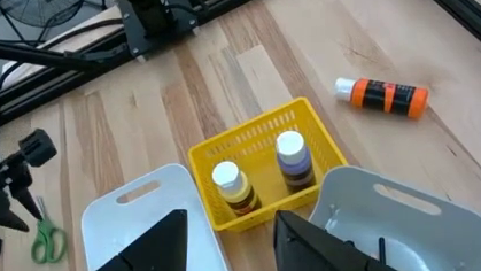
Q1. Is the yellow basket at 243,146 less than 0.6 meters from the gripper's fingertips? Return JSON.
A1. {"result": true}

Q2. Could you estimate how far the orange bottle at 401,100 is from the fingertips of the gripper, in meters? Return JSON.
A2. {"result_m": 0.392}

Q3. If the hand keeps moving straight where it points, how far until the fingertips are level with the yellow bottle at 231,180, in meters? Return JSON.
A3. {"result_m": 0.238}

